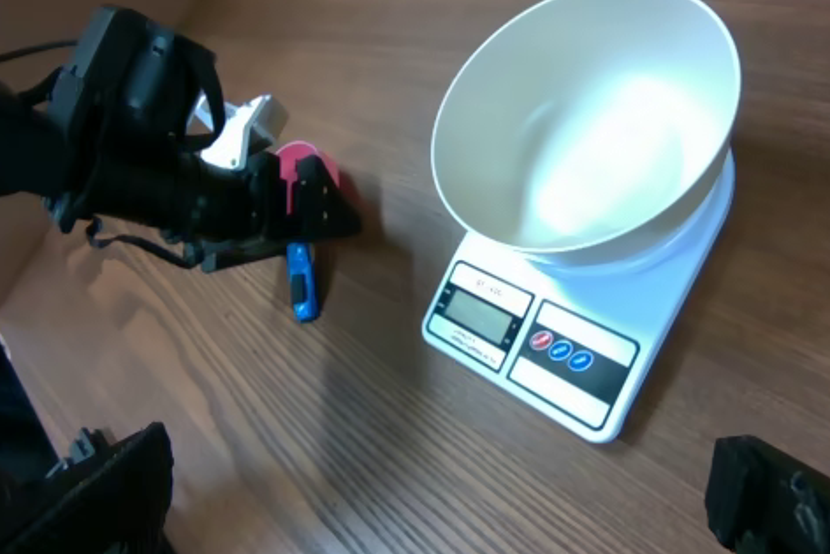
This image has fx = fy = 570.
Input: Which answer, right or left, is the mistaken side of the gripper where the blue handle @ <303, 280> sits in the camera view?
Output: Right.
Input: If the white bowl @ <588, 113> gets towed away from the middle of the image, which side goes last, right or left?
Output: Left.
